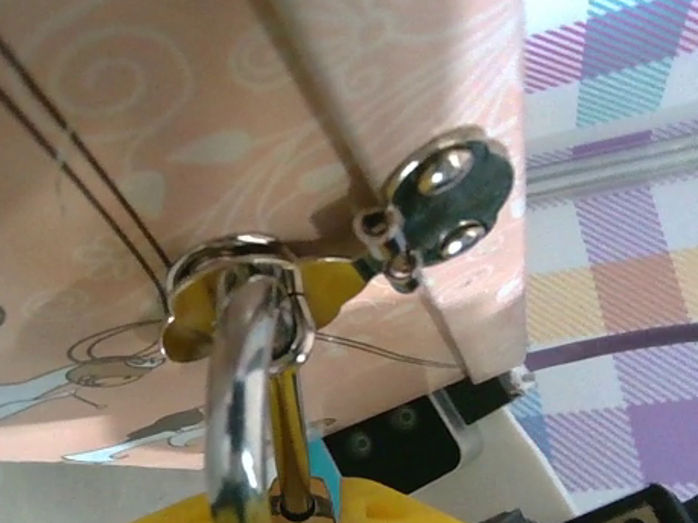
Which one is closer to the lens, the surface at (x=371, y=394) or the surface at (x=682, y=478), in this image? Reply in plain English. The surface at (x=371, y=394).
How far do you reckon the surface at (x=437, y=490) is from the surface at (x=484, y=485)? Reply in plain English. It comes to 1.4 cm.
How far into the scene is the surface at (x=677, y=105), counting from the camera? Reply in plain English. Close to 73.0 cm.
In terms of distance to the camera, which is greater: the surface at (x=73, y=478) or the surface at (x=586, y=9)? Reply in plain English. The farther one is the surface at (x=586, y=9).
